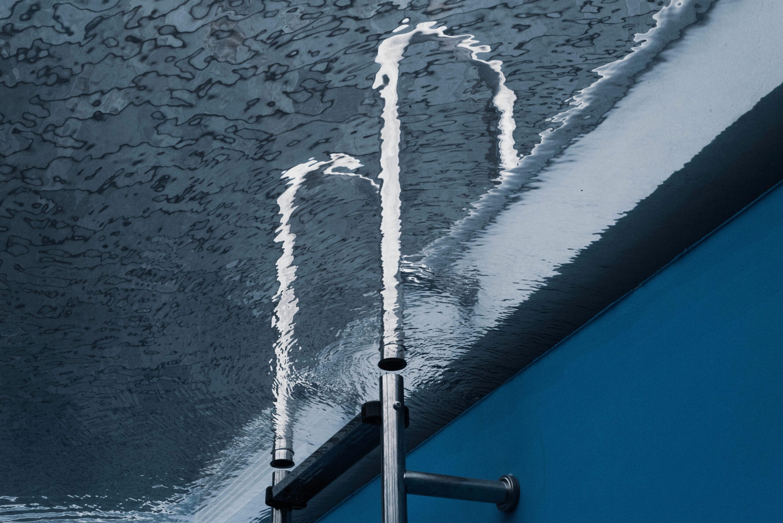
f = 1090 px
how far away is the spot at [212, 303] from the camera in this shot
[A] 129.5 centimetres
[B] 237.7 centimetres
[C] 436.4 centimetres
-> A
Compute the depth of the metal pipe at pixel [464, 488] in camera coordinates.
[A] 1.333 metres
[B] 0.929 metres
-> A
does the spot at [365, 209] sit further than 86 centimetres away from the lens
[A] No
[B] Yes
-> B
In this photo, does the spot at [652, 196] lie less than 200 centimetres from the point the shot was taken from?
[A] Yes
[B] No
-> A
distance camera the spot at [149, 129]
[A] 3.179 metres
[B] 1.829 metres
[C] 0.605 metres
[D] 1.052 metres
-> D
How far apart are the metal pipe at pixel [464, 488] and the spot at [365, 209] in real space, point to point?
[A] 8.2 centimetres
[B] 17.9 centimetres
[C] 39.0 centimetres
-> C
